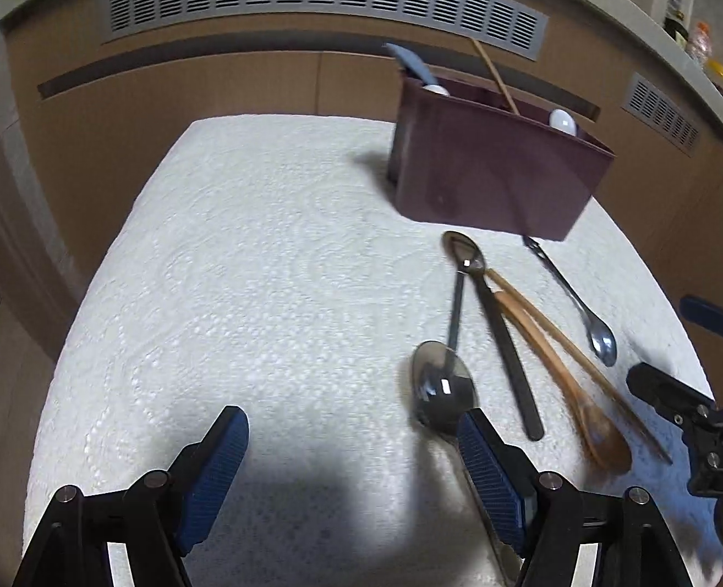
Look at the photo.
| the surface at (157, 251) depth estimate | 203 mm |
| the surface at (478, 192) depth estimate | 243 mm |
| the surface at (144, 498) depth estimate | 56 mm |
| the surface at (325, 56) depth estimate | 348 mm |
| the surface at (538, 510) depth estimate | 61 mm |
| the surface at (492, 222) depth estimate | 266 mm |
